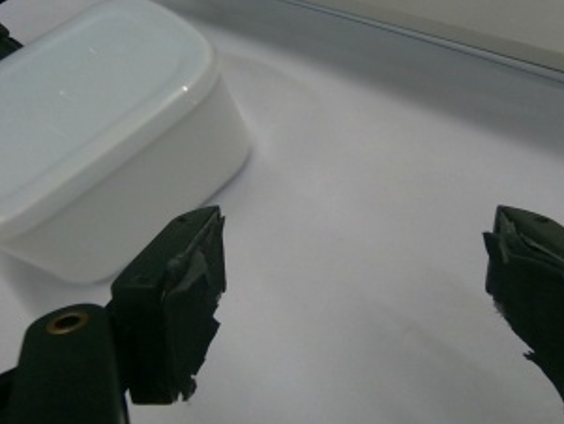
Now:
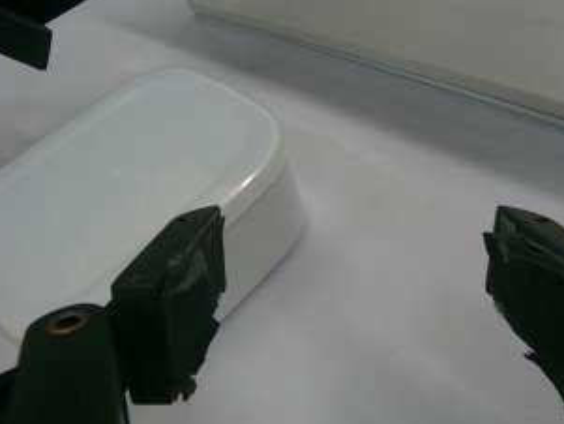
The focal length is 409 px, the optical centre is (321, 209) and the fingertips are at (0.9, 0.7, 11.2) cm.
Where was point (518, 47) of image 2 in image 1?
[535, 1]
